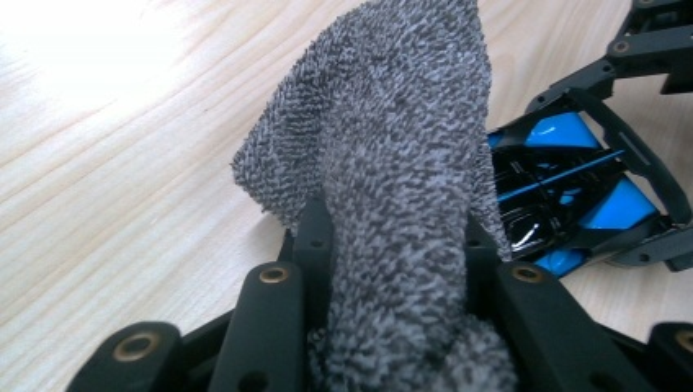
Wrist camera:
Say which is nearer to the lens: the spot at (154, 95) or the car located at (572, 188). The car located at (572, 188).
Say which is nearer to the lens: the towel located at (393, 188) or the spot at (546, 97). The towel located at (393, 188).
Say which is nearer to the lens: the spot at (273, 286) or the spot at (597, 294). The spot at (273, 286).
